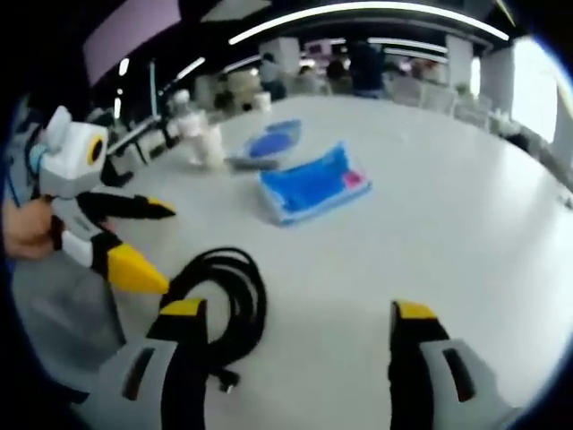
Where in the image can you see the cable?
(253, 304)

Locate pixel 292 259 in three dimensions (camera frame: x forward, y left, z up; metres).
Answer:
(0.172, 0.003, -0.037)

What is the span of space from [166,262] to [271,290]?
0.14m

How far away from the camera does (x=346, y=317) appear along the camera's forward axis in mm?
125

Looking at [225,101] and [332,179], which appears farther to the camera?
[225,101]

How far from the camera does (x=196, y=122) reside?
0.33 meters

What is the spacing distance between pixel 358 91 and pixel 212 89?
416.5 cm

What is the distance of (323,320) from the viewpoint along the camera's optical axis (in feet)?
0.41

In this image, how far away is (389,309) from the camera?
12.3 cm

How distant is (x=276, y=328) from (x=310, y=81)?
3050 millimetres

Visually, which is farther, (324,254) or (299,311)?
(324,254)

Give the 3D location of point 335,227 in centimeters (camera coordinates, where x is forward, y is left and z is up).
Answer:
(19.3, -4.1, -1.0)

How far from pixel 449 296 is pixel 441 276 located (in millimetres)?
22

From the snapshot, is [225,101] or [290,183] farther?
[225,101]

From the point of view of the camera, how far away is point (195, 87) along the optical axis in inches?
139.31

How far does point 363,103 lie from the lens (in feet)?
2.27

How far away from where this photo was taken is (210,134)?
0.976 ft

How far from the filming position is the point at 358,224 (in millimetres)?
192
